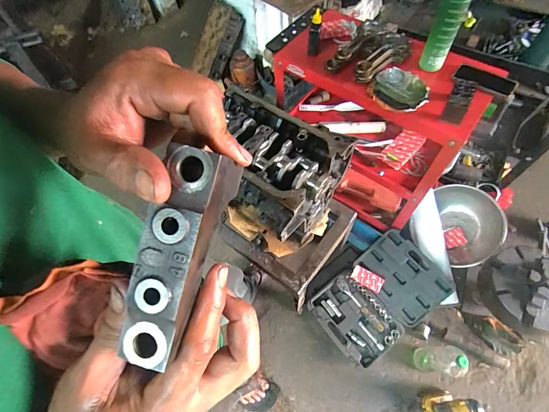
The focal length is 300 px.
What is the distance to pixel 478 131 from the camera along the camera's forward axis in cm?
86.8

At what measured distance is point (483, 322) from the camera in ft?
4.089

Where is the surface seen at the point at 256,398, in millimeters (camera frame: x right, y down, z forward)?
(-69, 724, 1142)

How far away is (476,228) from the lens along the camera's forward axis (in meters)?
1.365

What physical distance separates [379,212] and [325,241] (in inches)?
17.32

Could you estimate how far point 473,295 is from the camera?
1.287 metres

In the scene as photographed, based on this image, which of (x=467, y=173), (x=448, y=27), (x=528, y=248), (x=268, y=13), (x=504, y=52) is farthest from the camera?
(x=268, y=13)

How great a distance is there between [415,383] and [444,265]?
1.555 ft

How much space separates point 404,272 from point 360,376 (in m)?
0.451

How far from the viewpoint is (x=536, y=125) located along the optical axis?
115.7 cm

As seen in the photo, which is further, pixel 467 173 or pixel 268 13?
pixel 268 13

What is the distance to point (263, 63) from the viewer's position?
1.943 metres

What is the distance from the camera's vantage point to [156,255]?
0.146 meters

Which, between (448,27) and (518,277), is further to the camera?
(518,277)

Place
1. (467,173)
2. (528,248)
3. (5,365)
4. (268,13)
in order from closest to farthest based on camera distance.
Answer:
(5,365) → (528,248) → (467,173) → (268,13)

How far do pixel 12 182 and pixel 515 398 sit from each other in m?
1.581

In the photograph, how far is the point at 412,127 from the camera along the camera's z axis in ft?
2.891

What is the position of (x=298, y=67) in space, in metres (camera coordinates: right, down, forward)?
(0.079, -0.460, 1.010)

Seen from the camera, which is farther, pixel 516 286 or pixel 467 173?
pixel 467 173

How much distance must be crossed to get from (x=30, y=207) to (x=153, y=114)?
4.65 inches

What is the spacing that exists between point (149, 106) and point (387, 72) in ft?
3.107

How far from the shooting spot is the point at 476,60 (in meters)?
0.964

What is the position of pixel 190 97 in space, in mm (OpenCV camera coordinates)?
(-43, -55, 155)
